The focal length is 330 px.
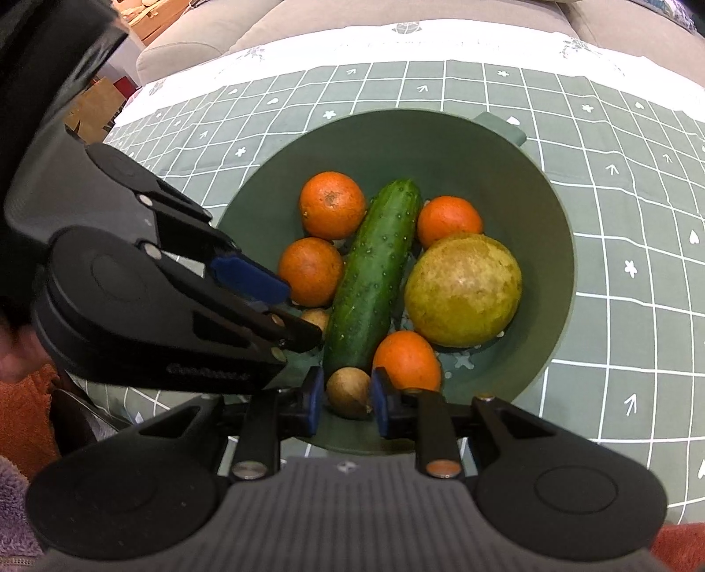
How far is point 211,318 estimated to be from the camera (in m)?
0.093

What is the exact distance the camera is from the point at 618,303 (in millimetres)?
174

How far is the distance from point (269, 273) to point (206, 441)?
121mm

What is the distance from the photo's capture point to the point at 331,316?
0.195 meters

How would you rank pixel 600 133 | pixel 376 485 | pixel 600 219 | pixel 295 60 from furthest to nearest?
1. pixel 295 60
2. pixel 600 133
3. pixel 600 219
4. pixel 376 485

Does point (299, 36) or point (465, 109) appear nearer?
point (465, 109)

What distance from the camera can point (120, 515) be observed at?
3.5cm

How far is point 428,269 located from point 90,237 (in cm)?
14.5

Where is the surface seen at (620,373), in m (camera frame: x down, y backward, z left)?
(0.051, -0.159, -0.179)

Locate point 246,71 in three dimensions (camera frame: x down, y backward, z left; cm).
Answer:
(-36.6, -42.5, 16.5)

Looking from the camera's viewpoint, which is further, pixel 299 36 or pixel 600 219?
pixel 299 36

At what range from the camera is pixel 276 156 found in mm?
193

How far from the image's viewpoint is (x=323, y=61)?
372 millimetres

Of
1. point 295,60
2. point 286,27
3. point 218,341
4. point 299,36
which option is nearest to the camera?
point 218,341

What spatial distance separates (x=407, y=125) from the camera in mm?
187

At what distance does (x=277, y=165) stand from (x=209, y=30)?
28.01 inches

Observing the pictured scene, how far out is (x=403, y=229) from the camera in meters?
0.200

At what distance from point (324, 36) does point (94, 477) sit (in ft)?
1.926

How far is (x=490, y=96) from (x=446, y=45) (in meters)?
0.136

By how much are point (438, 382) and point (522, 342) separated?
49mm

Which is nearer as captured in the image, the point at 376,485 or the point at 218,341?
the point at 376,485

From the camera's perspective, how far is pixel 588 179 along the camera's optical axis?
211mm

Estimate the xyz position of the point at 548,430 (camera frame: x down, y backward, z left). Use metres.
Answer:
(0.032, -0.065, -0.048)
